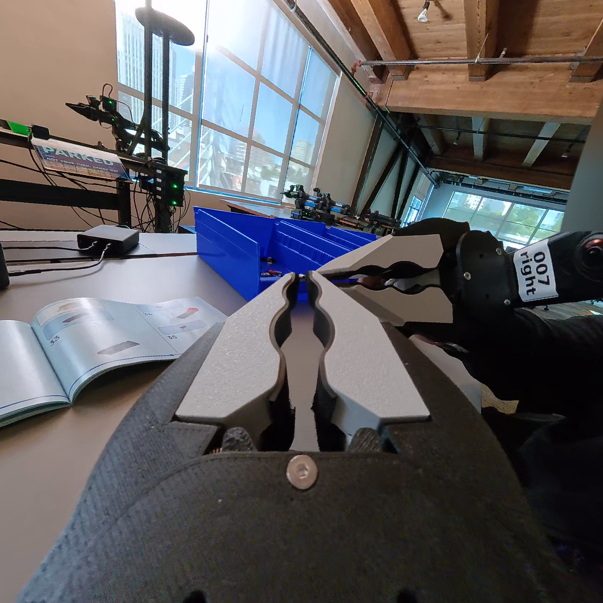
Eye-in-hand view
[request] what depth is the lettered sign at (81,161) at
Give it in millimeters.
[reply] Roughly 1113 mm from the viewpoint.
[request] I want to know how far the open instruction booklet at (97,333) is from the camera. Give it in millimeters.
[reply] Around 232 mm.
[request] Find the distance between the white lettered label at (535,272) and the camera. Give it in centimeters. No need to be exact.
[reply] It's about 18 cm away.
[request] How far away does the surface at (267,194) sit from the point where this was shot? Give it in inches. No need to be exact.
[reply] 153 in.
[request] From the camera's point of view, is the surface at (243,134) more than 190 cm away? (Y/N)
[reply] Y
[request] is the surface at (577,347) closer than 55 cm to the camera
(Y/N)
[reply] Y
